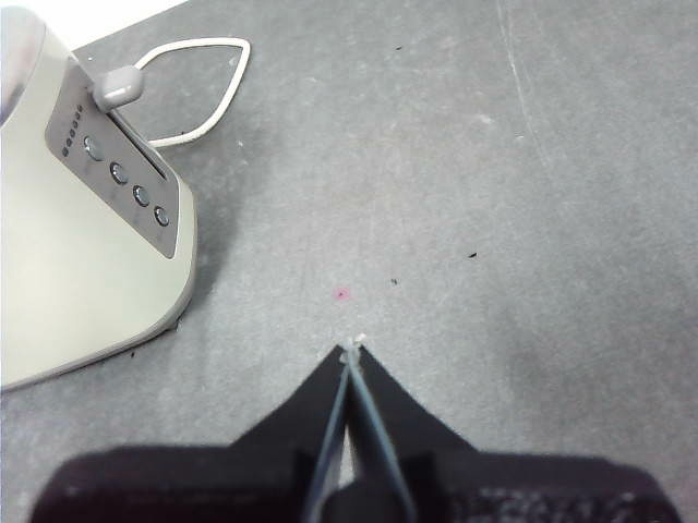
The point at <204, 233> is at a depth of 0.396 metres.
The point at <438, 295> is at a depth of 0.302 metres.
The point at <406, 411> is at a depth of 0.093 metres.
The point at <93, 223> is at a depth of 0.269 metres.
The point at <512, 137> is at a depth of 0.355 metres.
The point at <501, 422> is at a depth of 0.251 metres.
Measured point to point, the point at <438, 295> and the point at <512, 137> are 0.136 metres apart.
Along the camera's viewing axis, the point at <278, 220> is 0.380 metres out.
